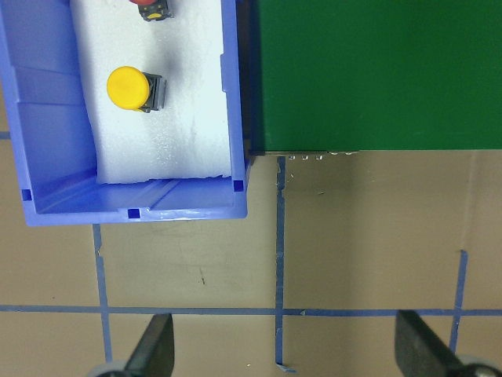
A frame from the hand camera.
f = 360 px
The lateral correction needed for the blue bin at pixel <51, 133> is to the left.
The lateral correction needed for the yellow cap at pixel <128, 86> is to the left.
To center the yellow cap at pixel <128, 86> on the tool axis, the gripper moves 12.3 cm to the left and 12.9 cm up.
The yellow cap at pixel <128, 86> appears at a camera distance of 31.9 cm.
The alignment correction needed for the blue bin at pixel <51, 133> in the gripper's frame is 20.0 cm to the left and 8.9 cm up.
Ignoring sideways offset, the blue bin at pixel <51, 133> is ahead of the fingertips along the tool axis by 18.5 cm.
